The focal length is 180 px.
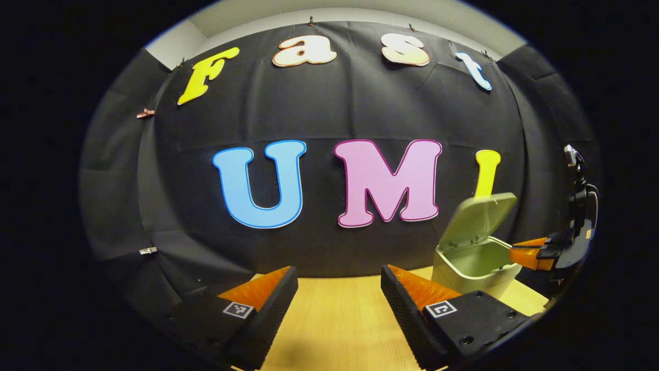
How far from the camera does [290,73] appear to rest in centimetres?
48.1

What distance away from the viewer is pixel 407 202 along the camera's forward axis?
53.0 centimetres

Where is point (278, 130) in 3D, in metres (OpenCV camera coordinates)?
(-0.160, -0.194, 0.506)

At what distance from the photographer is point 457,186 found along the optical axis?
505 millimetres

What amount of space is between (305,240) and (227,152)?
43.8 centimetres

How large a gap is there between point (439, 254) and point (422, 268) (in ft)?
1.239

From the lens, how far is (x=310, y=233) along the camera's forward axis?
574 millimetres

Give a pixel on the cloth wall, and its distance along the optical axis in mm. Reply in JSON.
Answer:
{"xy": [334, 109], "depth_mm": 493}

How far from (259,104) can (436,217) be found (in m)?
0.746

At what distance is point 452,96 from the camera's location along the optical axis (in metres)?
0.456

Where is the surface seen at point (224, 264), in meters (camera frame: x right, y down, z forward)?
(-0.469, 0.393, 0.603)

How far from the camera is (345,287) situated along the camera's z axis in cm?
57.0

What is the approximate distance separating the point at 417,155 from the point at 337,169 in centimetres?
26.2

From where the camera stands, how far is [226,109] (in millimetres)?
494

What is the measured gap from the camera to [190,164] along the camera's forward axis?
0.516 m

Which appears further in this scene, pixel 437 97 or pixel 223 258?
pixel 223 258
